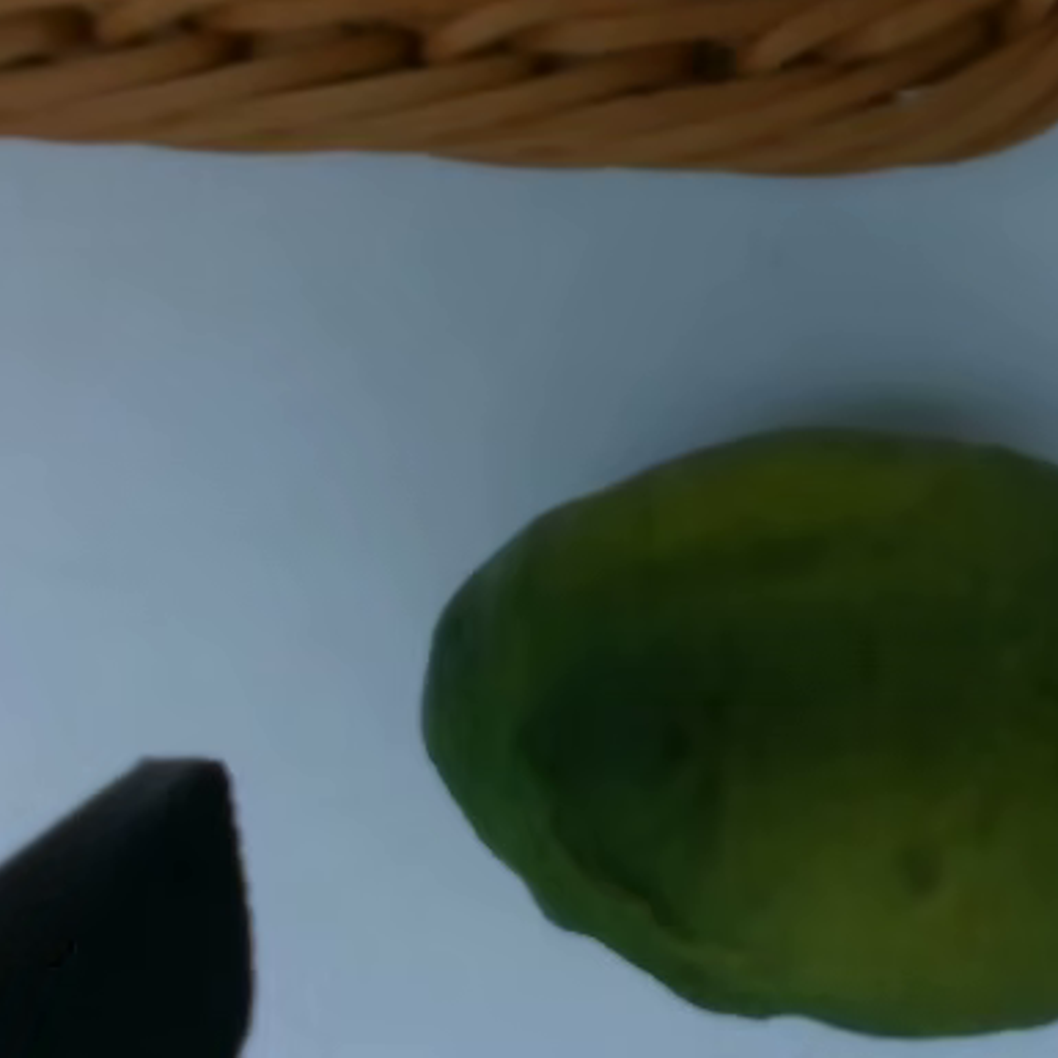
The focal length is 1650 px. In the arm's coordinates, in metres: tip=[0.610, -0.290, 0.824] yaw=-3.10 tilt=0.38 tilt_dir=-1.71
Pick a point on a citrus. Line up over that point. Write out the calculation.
Citrus: pixel (842, 729)
Where the gripper would land: (816, 772)
Gap right in the picture ≈ 0.002 m
Gap up in the picture ≈ 0.003 m
Picture right, in the arm's axes = (cos(yaw), sin(yaw)) = (cos(-3.10), sin(-3.10)) = (-0.999, -0.042)
Picture up, in the arm's axes = (-sin(yaw), cos(yaw)) = (0.042, -0.999)
Move = gap right × picture right + gap up × picture up = 0.002 × (-0.999, -0.042) + 0.003 × (0.042, -0.999) = (-0.002, -0.003) m
Target = tip + move = (0.610, -0.290) + (-0.002, -0.003) = (0.608, -0.293) m
Distance to move = √((-0.002)² + (-0.003)²) = 0.004 m
Lined up already (within 0.02 m)? 0.004 < 0.02, so yes
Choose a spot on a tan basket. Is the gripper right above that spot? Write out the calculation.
Tan basket: pixel (589, 17)
Where the gripper would land: (816, 772)
Gap right in the picture ≈ -0.018 m
Gap up in the picture ≈ 0.062 m
Picture right, in the arm's axes = (cos(yaw), sin(yaw)) = (cos(-3.10), sin(-3.10)) = (-0.999, -0.042)
Picture up, in the arm's axes = (-sin(yaw), cos(yaw)) = (0.042, -0.999)
Move = gap right × picture right + gap up × picture up = -0.018 × (-0.999, -0.042) + 0.062 × (0.042, -0.999) = (0.021, -0.061) m
Target = tip + move = (0.610, -0.290) + (0.021, -0.061) = (0.631, -0.351) m
Distance to move = √(0.021² + (-0.061)²) = 0.065 m
Lined up (within 0.02 m)? 0.065 ≥ 0.02, so no
